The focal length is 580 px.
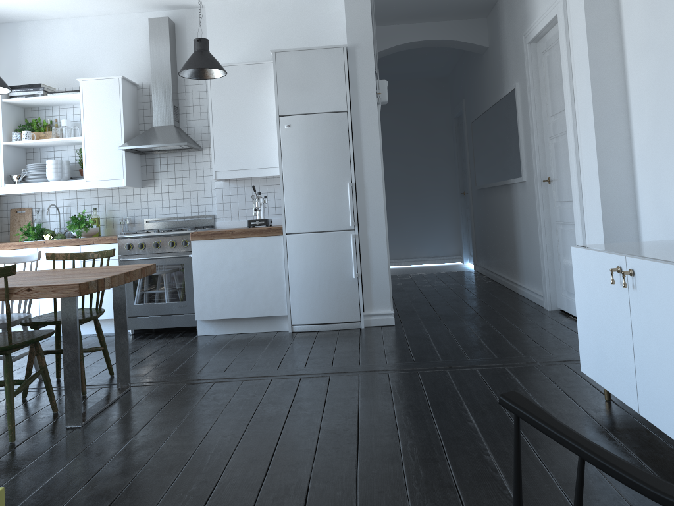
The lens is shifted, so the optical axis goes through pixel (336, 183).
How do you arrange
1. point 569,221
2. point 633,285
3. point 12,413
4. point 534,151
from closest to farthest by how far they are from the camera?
1. point 633,285
2. point 12,413
3. point 569,221
4. point 534,151

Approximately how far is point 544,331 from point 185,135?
11.9 feet

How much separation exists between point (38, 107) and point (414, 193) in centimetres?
584

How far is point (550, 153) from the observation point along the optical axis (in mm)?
4961

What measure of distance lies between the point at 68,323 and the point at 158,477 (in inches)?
39.9

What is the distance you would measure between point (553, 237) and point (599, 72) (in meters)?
2.01

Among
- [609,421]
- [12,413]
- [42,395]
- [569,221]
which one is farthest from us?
[569,221]

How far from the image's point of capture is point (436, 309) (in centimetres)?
544

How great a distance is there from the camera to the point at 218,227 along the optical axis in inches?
219

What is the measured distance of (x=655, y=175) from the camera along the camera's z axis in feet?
10.2

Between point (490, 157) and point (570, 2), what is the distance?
340 cm

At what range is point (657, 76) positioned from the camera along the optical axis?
3022 mm

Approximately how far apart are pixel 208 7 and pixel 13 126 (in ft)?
7.30

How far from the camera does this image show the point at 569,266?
4685mm

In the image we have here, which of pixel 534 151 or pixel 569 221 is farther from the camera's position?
pixel 534 151

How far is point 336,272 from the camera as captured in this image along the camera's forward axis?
4792mm

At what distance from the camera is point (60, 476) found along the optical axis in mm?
2304

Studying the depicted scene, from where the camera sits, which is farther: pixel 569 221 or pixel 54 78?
pixel 54 78

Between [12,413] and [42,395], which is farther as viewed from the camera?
[42,395]

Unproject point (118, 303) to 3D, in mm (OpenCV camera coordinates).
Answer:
(-1311, 715, 3471)

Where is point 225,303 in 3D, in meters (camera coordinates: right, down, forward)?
(-0.93, 1.00, 4.85)

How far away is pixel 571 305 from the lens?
4.68m

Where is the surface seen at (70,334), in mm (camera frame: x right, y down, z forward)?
(-1323, 746, 2873)
